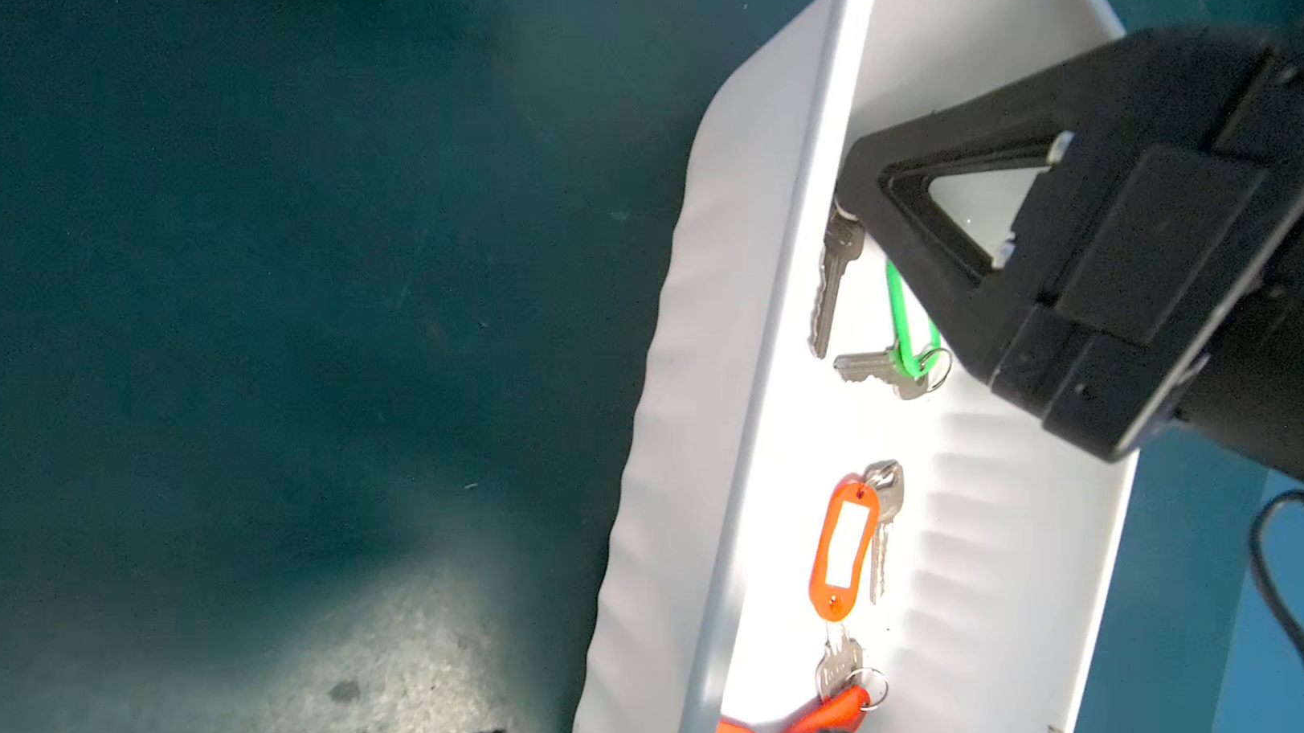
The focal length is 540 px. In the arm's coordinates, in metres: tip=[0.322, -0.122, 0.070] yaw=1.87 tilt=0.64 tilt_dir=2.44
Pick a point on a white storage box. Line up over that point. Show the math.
White storage box: at (962, 0)
Where the gripper would land: (662, 730)
Error right in the image ≈ 0.067 m
Error up in the image ≈ 0.126 m
Image right, in the arm's axes = (cos(yaw), sin(yaw)) = (cos(1.87), sin(1.87)) = (-0.295, 0.956)
Image up, in the arm's axes = (-sin(yaw), cos(yaw)) = (-0.956, -0.295)
Move = error right × image right + error up × image up = 0.067 × (-0.295, 0.956) + 0.126 × (-0.956, -0.295) = (-0.140, 0.027) m
New position = tip + move = (0.322, -0.122) + (-0.140, 0.027) = (0.182, -0.095) m
Distance to move = √((-0.140)² + 0.027²) = 0.143 m
Lined up before the move (within 0.02 m)? 0.143 ≥ 0.02, so no
